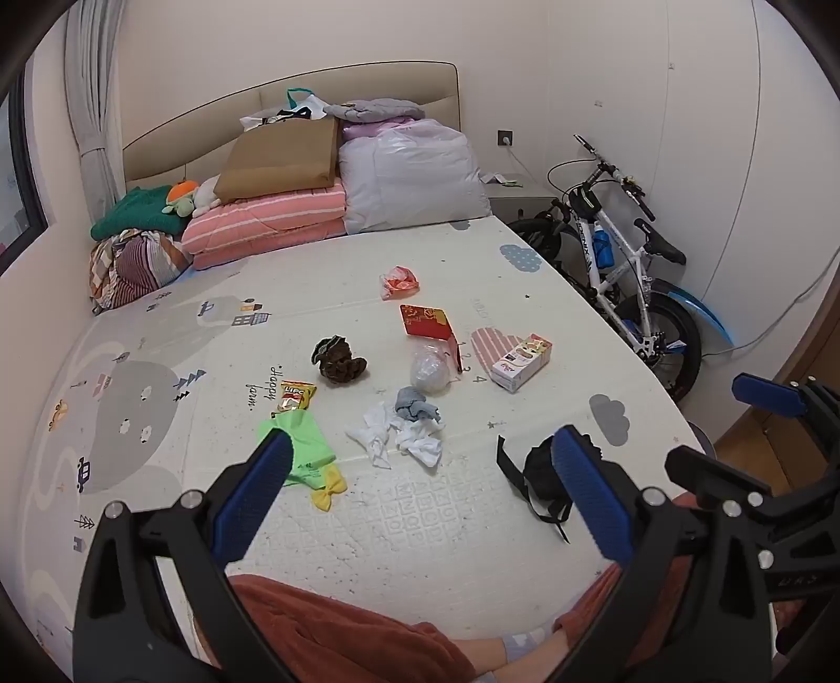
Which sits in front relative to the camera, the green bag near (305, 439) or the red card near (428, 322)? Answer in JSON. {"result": "green bag"}
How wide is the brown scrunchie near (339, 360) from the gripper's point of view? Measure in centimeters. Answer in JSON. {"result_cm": 9.4}
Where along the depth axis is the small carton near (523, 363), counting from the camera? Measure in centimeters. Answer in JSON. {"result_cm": 53.9}
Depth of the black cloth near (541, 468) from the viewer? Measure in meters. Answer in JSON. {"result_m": 0.378}
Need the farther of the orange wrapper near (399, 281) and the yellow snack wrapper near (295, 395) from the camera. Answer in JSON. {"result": "orange wrapper"}
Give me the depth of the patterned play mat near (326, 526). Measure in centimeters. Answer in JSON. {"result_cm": 38.3}
